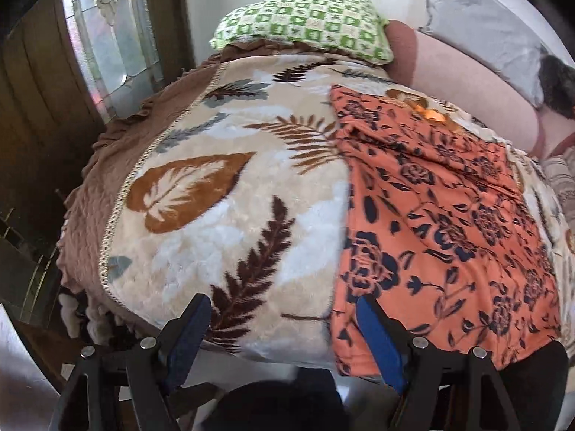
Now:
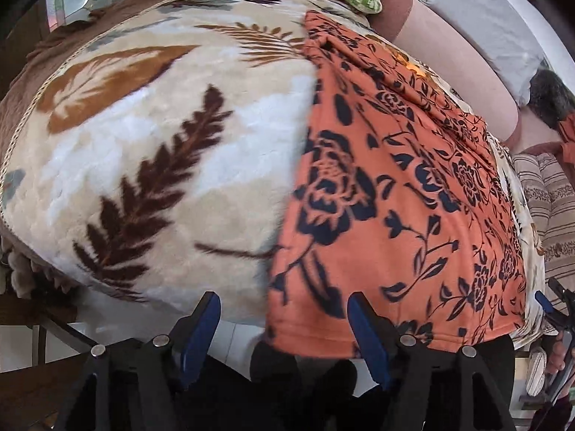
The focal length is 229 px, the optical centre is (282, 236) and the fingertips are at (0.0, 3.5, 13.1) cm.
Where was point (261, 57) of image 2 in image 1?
[306, 160]
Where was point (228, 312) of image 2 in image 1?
[304, 354]
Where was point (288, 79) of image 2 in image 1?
[330, 185]
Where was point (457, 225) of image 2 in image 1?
[473, 270]
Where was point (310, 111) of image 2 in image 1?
[347, 214]
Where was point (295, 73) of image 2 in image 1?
[334, 179]
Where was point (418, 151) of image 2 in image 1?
[436, 217]
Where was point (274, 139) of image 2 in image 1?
[326, 238]
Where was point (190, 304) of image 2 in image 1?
[276, 352]
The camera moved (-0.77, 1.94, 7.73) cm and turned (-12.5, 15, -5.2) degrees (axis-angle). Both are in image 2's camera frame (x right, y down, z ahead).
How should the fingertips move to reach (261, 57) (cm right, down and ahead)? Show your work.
Same point in image 1: (306, 160)
Lens distortion: too large to triangulate
Estimated depth: about 16.5 cm
Right of the camera: about -1.9 cm
Down from the camera: about -16.8 cm
Offset = (right, down, depth) - fingertips = (-1.9, -16.8, 16.5) - (0.0, 3.5, 13.1) = (-1.9, -20.3, 3.4) cm
Between the fingers? no
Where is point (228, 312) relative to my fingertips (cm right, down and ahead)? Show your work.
Same point in image 1: (304, 354)
Lens distortion: too large to triangulate
Estimated depth: about 13.6 cm
Right of the camera: about -3.4 cm
Down from the camera: about 4.8 cm
Offset = (right, down, depth) - fingertips = (-3.4, 4.8, 13.6) - (0.0, 3.5, 13.1) = (-3.4, 1.3, 0.5) cm
Between the fingers? maybe
